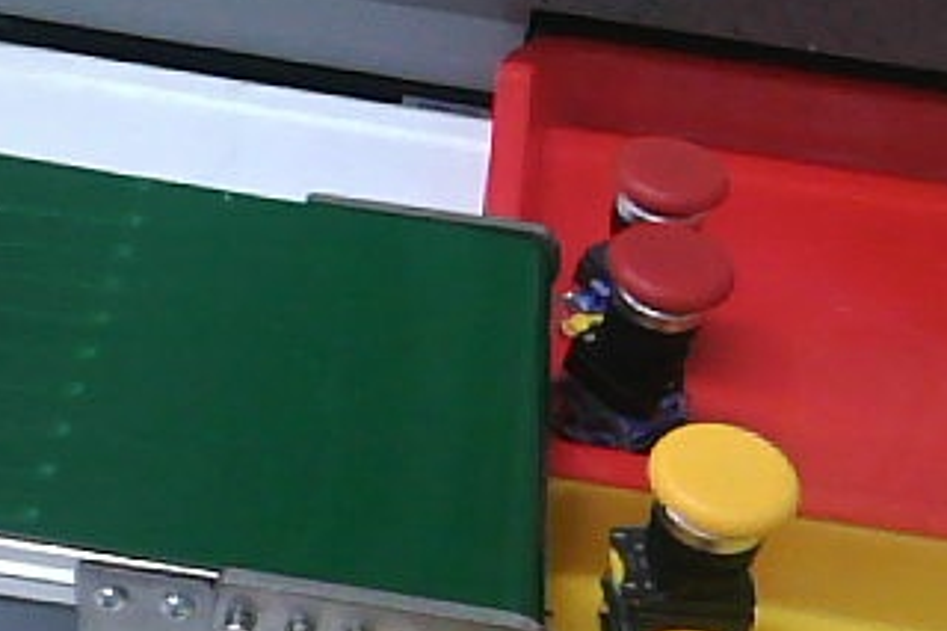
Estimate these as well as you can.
[request] Pushing a blind up over this picture from the bottom, which disappears first: the metal bracket @ (140, 617) or the red button @ (667, 173)?
A: the red button
B: the metal bracket
[reply] B
[request] Suppose the camera faces due south. Is the red button @ (667, 173) on the west or east side of the metal bracket @ (140, 617)?
A: west
B: east
[reply] A
[request] If the red button @ (667, 173) started tipping sideways toward the metal bracket @ (140, 617), which side of the red button @ (667, 173), right or left as the camera sees it, would need a brace?
A: left
B: right
[reply] A
